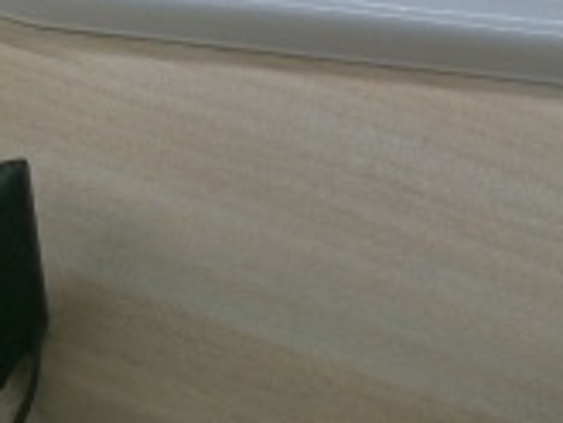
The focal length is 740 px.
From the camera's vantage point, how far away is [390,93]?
0.370 feet

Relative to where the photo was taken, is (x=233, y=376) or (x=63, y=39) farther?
(x=63, y=39)

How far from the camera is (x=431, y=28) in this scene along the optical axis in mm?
106

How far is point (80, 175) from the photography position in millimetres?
111

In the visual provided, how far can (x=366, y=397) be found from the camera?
0.318ft

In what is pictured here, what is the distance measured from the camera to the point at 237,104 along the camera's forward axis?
0.114 meters

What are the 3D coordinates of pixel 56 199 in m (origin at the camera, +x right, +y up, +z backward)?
(-0.032, 0.002, -0.110)

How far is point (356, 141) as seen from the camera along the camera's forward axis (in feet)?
0.362

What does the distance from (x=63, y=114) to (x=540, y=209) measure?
0.073 m

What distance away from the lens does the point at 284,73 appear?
0.379 ft

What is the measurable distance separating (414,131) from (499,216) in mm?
18

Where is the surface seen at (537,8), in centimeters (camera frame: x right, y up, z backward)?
(3.8, 3.0, -10.4)

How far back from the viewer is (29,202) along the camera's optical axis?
8.4cm

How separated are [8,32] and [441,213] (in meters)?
0.075

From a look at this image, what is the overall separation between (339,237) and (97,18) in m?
0.052

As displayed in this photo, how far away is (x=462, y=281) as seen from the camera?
0.333 ft

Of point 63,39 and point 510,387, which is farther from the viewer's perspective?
point 63,39

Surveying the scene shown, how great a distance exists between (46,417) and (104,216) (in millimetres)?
28

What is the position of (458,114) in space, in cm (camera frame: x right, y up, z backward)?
(2.7, 1.5, -11.1)
